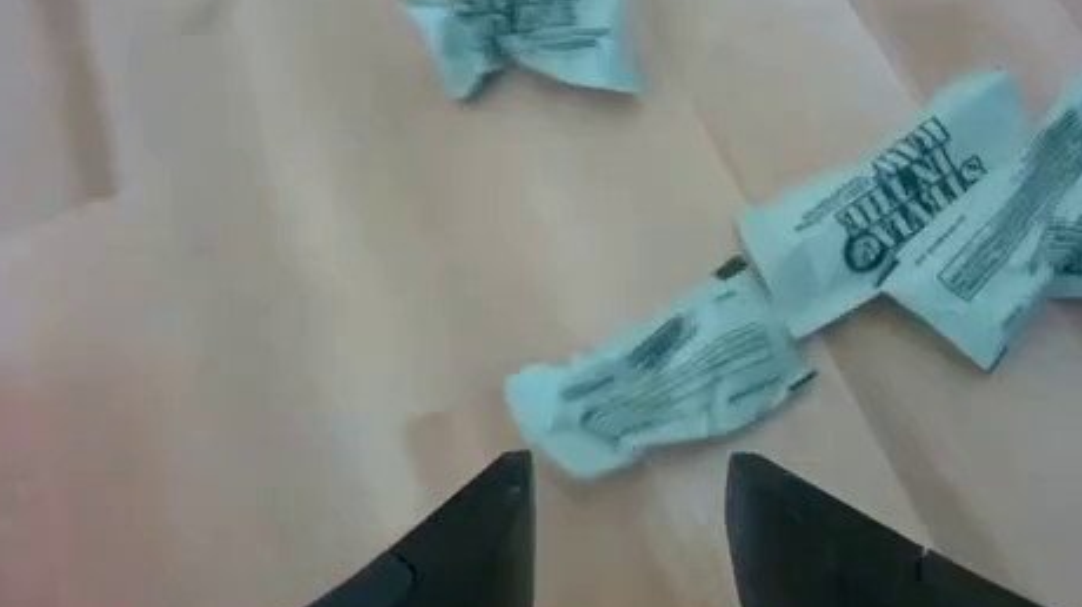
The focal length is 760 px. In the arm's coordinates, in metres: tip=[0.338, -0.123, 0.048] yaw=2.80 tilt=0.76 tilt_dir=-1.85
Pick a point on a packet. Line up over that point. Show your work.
Packet: pixel (702, 370)
Where the gripper would land: (630, 535)
Gap right in the picture ≈ 0.015 m
Gap up in the picture ≈ 0.031 m
Picture right, in the arm's axes = (cos(yaw), sin(yaw)) = (cos(2.80), sin(2.80)) = (-0.942, 0.335)
Picture up, in the arm's axes = (-sin(yaw), cos(yaw)) = (-0.335, -0.942)
Move = gap right × picture right + gap up × picture up = 0.015 × (-0.942, 0.335) + 0.031 × (-0.335, -0.942) = (-0.025, -0.024) m
Target = tip + move = (0.338, -0.123) + (-0.025, -0.024) = (0.313, -0.147) m
Distance to move = √((-0.025)² + (-0.024)²) = 0.035 m
Already lined up (within 0.02 m)? 0.035 ≥ 0.02, so no
